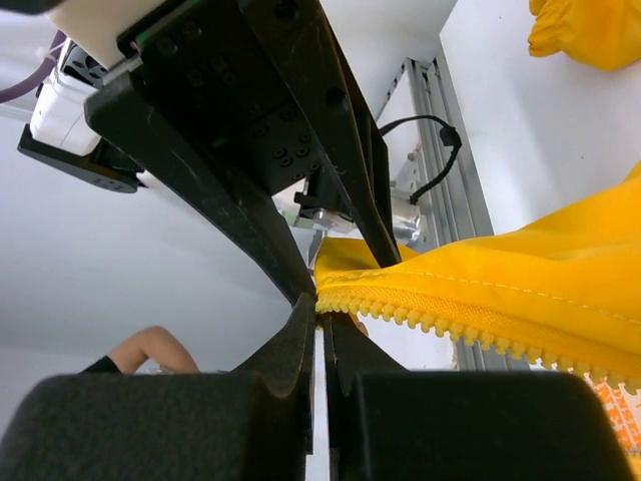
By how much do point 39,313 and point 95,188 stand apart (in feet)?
2.47

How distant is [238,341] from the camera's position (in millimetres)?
1729

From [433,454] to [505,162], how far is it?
404 mm

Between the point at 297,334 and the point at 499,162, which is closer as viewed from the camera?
the point at 297,334

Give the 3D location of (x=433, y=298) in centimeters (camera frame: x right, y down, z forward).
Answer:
(2.6, 1.3, 9.8)

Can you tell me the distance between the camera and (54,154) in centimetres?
40.3

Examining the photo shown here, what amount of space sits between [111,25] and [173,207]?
104.1 centimetres

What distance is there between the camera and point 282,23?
120 millimetres

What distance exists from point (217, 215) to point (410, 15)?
668 millimetres

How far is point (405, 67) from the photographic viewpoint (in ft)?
2.33

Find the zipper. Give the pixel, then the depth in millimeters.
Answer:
(451, 323), 94 millimeters

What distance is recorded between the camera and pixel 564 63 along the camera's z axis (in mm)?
334

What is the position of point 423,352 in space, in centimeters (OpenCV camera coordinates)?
(10.8, 12.1, 44.6)

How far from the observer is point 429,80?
646mm

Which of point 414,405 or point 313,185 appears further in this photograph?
point 313,185

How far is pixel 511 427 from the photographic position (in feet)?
0.10

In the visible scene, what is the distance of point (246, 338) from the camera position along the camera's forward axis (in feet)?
5.62

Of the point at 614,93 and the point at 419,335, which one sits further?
the point at 419,335
